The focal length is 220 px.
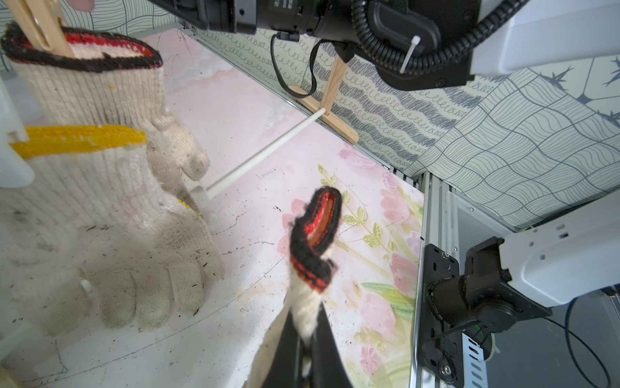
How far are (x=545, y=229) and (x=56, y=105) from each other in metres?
0.40

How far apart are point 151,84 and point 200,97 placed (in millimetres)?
347

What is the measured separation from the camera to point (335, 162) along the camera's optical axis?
47.1 cm

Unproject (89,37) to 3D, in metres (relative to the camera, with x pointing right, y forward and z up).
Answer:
(-0.116, 0.116, 0.075)

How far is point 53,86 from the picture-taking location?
0.10m

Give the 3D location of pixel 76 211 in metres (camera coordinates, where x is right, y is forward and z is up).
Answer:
(-0.118, 0.112, -0.011)

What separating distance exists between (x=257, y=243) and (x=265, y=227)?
2.8 cm

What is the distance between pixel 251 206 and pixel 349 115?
0.36 metres

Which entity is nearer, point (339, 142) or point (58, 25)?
point (58, 25)

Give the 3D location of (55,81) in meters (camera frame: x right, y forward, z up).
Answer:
(-0.115, 0.099, 0.046)

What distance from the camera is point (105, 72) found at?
4.23 inches

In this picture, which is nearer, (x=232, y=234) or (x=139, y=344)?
(x=139, y=344)

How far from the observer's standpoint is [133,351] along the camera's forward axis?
22.2 cm

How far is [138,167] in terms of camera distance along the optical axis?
0.395ft

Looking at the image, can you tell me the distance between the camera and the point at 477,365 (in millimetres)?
340

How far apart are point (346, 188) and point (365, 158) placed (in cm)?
11.4

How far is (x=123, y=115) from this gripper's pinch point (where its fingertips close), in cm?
14.0

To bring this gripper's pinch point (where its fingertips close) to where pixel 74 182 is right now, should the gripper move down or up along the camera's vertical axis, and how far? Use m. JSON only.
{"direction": "up", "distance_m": 0.053}

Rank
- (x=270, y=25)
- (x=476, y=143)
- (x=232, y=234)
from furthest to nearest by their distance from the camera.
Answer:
(x=476, y=143), (x=232, y=234), (x=270, y=25)

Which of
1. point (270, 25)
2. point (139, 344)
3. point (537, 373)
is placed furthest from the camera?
point (537, 373)

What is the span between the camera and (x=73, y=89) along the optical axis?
10.4 centimetres

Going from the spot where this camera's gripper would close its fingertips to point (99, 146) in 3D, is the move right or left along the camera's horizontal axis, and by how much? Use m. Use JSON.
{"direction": "left", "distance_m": 0.097}

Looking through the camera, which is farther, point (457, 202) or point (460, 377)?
point (457, 202)

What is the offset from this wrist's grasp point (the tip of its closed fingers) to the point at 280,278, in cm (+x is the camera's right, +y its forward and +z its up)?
(-3.7, 21.3, -6.9)

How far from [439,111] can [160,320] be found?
584mm

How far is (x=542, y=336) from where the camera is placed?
41.2cm

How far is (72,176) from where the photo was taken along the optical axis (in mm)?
100
